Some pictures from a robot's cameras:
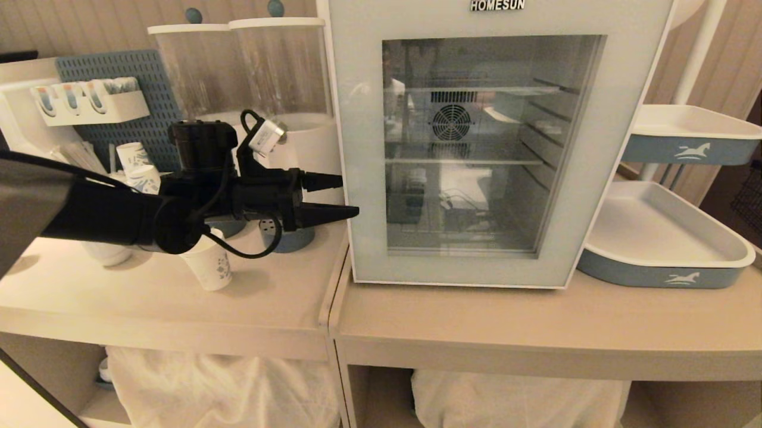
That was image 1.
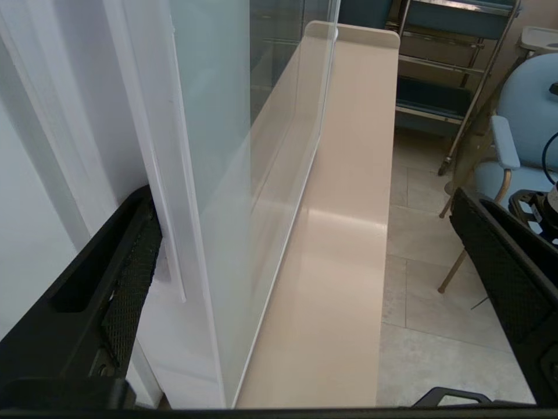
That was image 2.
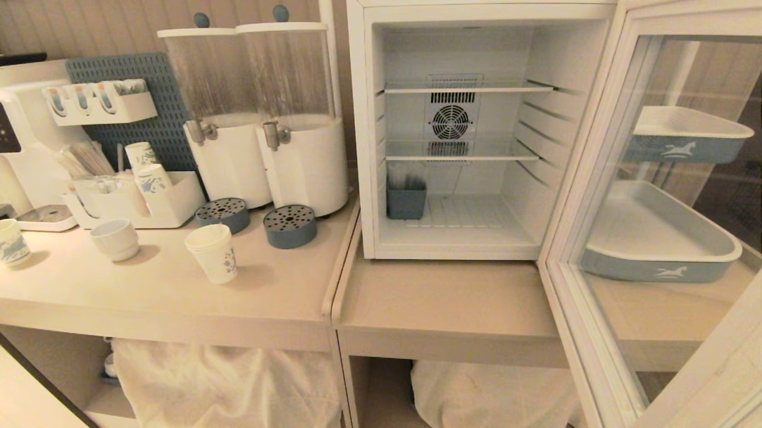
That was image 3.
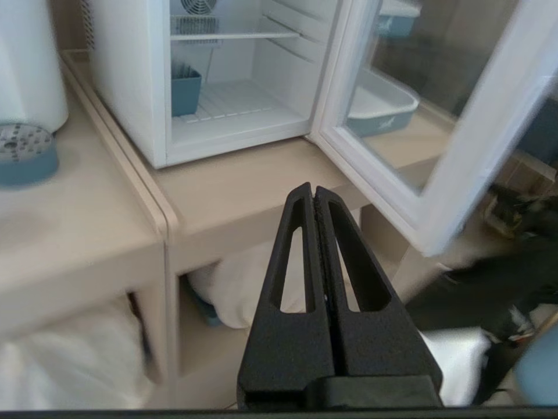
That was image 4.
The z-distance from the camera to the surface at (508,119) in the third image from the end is 4.4 ft.
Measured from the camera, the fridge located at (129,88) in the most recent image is 2.0 ft away.
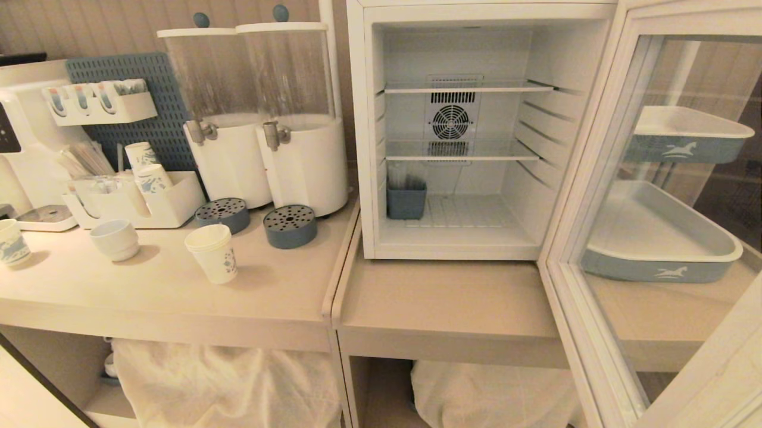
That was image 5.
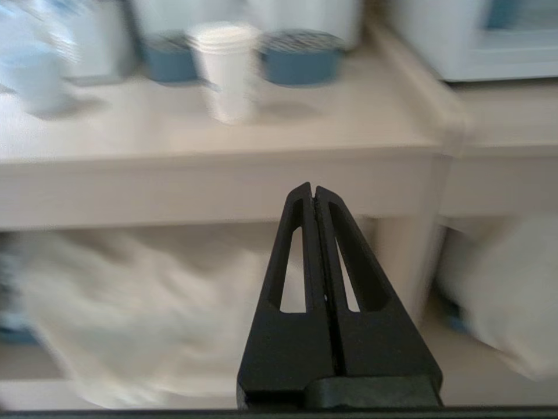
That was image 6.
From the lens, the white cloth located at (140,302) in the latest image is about 2.4 ft away.
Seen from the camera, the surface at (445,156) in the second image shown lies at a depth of 6.9 ft.
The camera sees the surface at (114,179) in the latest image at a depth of 1.4 ft.
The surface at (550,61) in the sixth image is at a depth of 1.6 ft.
